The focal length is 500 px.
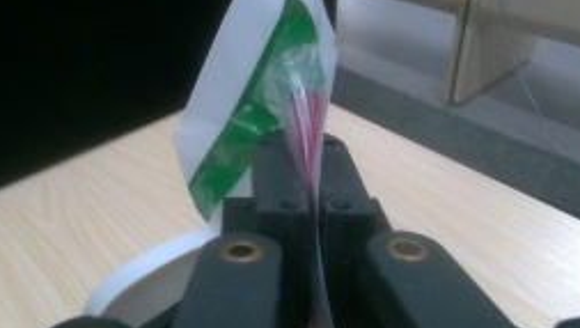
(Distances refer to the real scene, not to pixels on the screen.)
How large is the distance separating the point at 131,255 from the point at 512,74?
2.091 m

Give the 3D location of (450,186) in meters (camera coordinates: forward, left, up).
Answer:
(0.515, -0.159, -0.022)

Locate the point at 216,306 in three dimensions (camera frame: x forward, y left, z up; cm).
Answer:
(6.1, 0.9, -1.7)

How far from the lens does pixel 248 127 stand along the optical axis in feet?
0.417

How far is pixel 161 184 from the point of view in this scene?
517 millimetres

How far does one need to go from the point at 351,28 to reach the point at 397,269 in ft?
8.763

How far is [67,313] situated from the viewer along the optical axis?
1.274ft

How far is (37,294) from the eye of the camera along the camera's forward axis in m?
0.403

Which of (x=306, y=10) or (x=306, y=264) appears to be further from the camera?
(x=306, y=10)

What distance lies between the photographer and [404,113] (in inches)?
75.96

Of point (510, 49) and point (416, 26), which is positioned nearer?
point (510, 49)

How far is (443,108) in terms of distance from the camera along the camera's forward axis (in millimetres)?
1957

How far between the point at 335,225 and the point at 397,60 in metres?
2.312

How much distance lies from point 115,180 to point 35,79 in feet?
0.597

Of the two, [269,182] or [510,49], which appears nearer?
[269,182]

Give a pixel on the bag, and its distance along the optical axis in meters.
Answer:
[310,120], 0.099 meters

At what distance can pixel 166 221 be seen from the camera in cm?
47.3

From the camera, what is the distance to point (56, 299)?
0.399 meters
